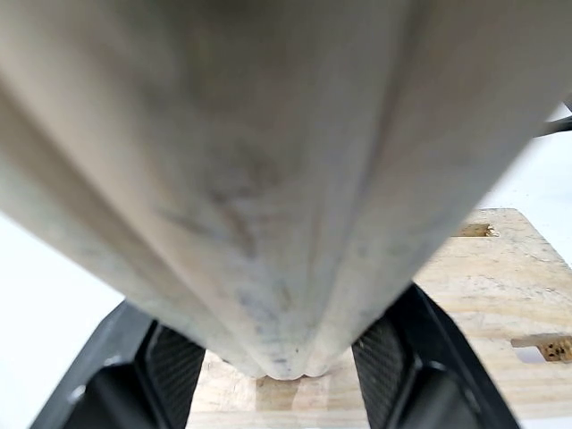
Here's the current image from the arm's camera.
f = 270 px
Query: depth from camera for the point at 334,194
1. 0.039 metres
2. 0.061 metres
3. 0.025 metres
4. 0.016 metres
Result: 1
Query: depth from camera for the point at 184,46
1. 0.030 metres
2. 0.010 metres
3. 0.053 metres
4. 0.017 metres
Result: 1
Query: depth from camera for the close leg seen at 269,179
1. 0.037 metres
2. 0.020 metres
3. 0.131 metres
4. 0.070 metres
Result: 1
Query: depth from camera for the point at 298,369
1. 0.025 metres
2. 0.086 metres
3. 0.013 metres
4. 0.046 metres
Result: 2
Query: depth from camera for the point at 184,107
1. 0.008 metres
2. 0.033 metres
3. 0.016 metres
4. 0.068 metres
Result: 2
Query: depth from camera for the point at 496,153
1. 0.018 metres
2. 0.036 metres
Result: 2
